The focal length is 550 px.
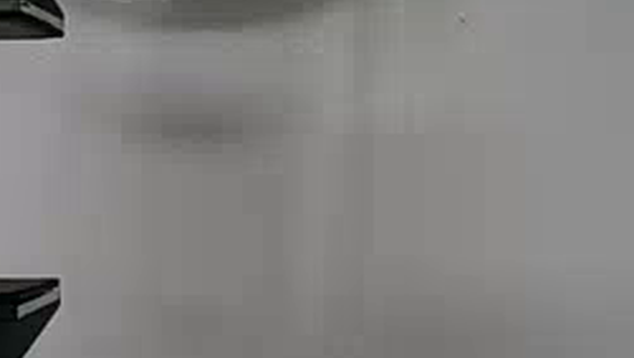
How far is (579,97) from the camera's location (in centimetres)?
25.9

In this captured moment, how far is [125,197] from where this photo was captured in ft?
0.74

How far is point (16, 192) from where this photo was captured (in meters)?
0.22

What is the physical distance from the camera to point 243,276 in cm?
23.3

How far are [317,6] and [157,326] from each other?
6.09 inches

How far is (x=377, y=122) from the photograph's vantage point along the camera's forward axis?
0.800ft

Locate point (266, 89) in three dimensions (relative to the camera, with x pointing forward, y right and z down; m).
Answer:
(0.237, -0.022, -0.039)

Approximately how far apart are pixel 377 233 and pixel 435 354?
5.9 centimetres

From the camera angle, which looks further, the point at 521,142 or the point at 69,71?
the point at 521,142

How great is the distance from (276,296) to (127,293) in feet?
0.20

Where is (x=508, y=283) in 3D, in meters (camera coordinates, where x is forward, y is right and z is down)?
(0.251, 0.086, 0.047)

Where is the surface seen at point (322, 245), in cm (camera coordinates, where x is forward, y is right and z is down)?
(23.8, 0.2, 2.9)

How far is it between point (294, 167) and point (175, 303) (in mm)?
76

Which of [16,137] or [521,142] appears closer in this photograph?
[16,137]

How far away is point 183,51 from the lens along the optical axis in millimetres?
232

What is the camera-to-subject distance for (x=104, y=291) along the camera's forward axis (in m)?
0.22

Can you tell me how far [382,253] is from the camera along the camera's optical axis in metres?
0.24

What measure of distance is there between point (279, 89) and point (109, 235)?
0.10 m

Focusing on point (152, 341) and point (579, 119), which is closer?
point (152, 341)

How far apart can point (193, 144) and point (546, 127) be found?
0.16 metres

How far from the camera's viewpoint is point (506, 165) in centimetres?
25.2
